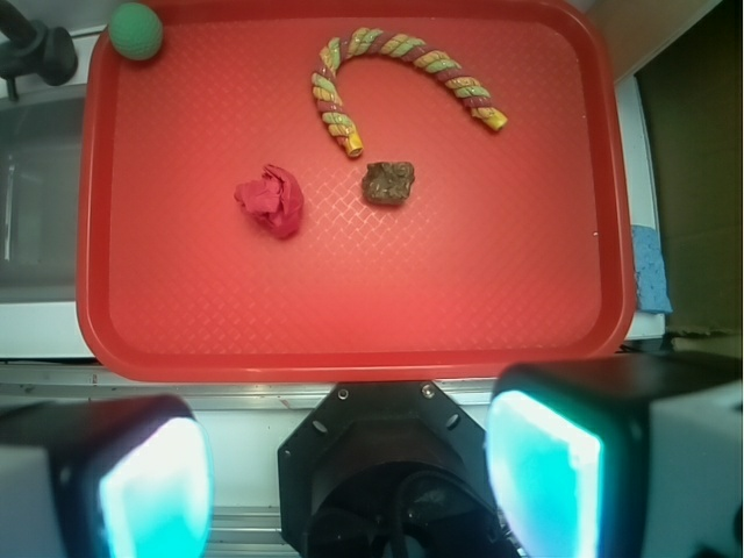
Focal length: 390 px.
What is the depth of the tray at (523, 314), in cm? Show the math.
Physical size ≈ 39.8 cm
Edges: (80, 191), (626, 191)
Size in pixels = 626 − 80 = 546 px
Distance = focal length × physical size / size in pixels = 390 × 39.8 / 546 = 28.4 cm
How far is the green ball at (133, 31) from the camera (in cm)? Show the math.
Physical size ≈ 4.0 cm
Edges: (108, 31), (163, 31)
Size in pixels = 163 − 108 = 55 px
Distance = focal length × physical size / size in pixels = 390 × 4.0 / 55 = 28.4 cm
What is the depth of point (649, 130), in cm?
29.8
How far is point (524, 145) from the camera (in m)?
0.28
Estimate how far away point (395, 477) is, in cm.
19.3
